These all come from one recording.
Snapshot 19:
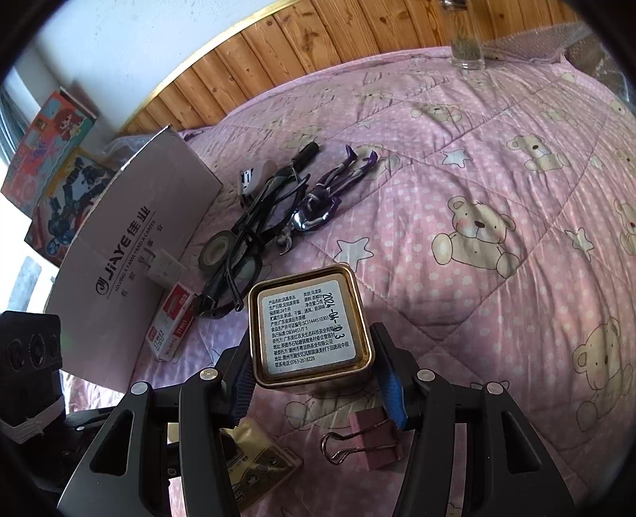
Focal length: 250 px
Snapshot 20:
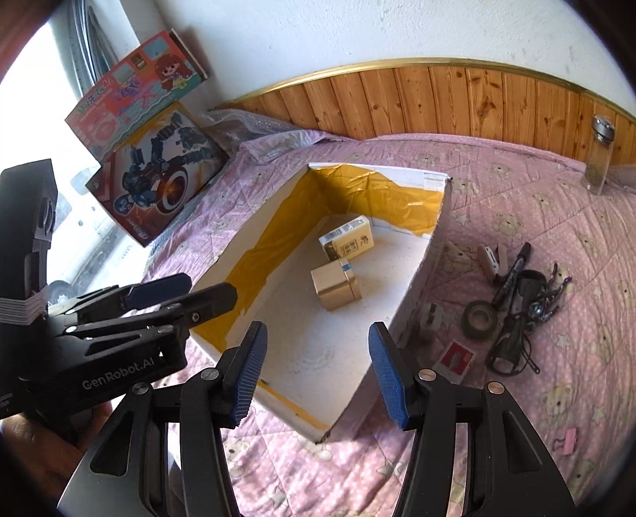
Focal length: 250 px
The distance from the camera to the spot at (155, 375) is 3 inches.
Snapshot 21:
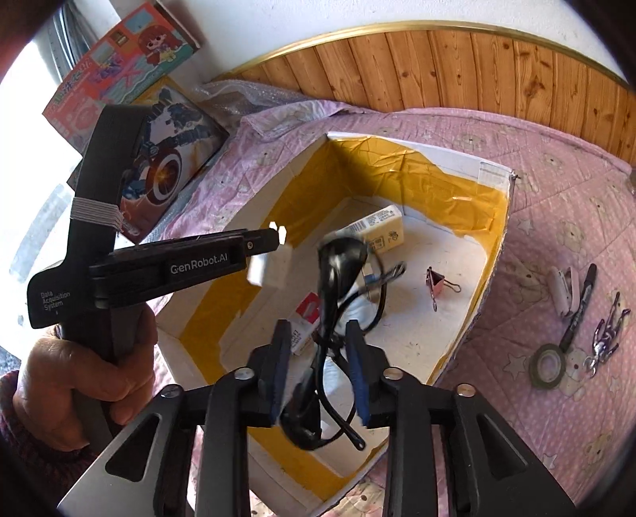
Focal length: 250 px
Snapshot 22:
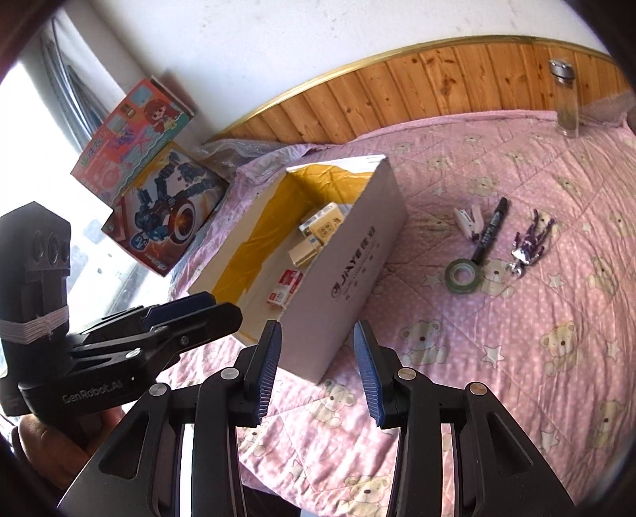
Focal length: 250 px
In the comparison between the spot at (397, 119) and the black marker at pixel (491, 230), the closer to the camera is the black marker at pixel (491, 230).
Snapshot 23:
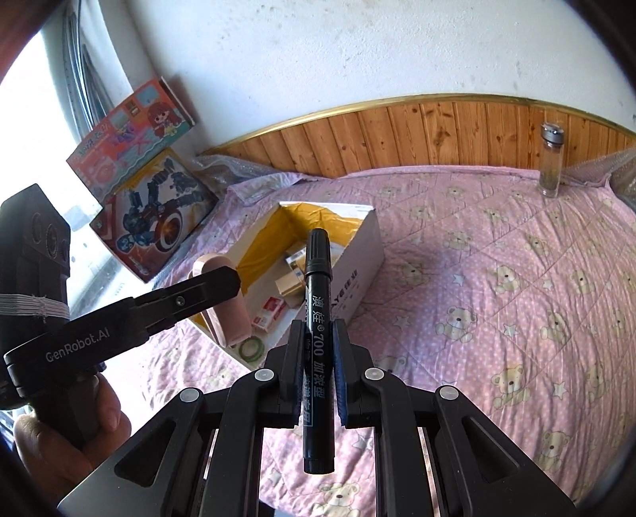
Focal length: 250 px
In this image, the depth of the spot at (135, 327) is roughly 3 inches.
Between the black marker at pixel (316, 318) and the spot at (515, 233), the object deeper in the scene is the spot at (515, 233).
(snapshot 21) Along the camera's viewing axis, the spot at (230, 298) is 11 inches out.
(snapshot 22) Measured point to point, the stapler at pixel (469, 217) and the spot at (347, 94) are 20 inches apart.
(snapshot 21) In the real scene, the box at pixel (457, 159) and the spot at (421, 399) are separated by 8 inches, point to point.
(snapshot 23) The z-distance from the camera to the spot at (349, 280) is 14 inches.
